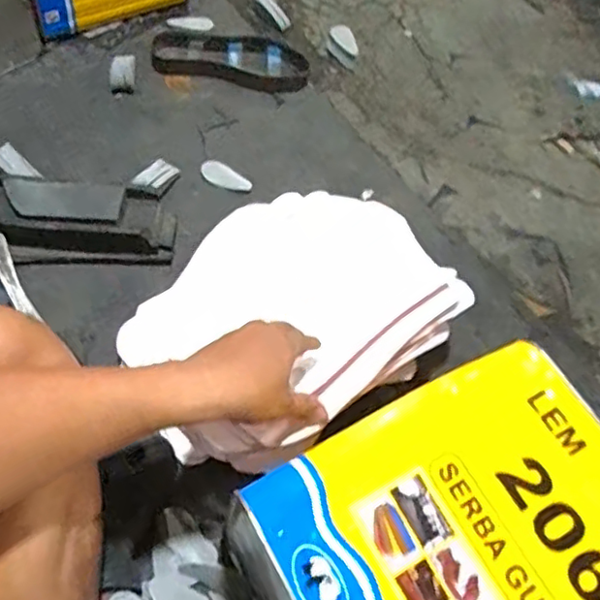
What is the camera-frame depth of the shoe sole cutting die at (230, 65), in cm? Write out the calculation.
Edges: (152, 44), (310, 73)
Physical size across the line of sight ≈ 25.0 cm
Apparent size = √((310 − 152)² + (73 − 44)²) = 161 px
Focal length ≈ 600 px
Distance = focal length × physical size ÷ apparent size = 600 × 25.0 ÷ 161 = 93.2 cm
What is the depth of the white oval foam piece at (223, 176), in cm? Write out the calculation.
Edges: (200, 166), (251, 190)
Physical size across the line of sight ≈ 7.7 cm
Apparent size = √((251 − 200)² + (190 − 166)²) = 56 px
Distance = focal length × physical size ÷ apparent size = 600 × 7.7 ÷ 56 = 82.5 cm
